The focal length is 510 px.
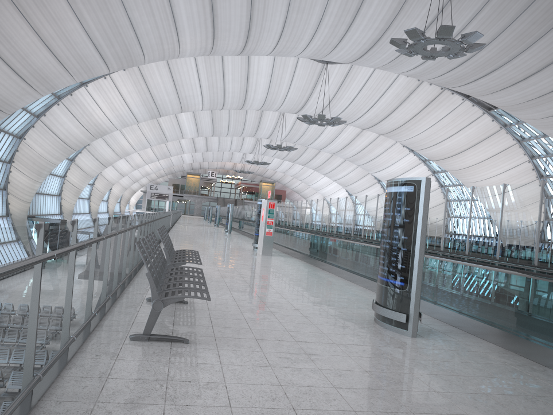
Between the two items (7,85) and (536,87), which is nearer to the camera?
(7,85)

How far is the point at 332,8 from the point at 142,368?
85.3 ft

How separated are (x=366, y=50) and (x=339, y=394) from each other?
97.8ft

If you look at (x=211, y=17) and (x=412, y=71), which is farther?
(x=412, y=71)

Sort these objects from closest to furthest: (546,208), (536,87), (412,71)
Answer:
(546,208) → (536,87) → (412,71)

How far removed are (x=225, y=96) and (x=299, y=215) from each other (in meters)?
24.2

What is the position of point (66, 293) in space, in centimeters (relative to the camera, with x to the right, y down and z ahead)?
(-167, 68, 403)

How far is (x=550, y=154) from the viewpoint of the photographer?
44.2m

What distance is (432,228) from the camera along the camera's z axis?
36.8 feet

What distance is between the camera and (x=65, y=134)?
1687 inches

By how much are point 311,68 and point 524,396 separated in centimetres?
4045

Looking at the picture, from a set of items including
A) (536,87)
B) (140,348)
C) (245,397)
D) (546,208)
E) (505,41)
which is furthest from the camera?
(536,87)

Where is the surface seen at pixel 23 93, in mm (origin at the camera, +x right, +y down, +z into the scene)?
(-13690, -6170, 27371)

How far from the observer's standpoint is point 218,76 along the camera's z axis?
139ft

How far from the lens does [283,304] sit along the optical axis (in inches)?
290

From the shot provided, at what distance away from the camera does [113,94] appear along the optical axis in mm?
41478

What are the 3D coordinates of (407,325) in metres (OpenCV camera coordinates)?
(1.54, 1.39, 5.99)

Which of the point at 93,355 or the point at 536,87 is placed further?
the point at 536,87

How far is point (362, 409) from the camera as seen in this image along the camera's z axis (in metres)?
3.45

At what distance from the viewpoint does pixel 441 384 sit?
4.21 metres

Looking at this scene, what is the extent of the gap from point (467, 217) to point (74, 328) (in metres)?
7.71

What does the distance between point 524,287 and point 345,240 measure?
21.3ft

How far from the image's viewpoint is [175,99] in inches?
1757
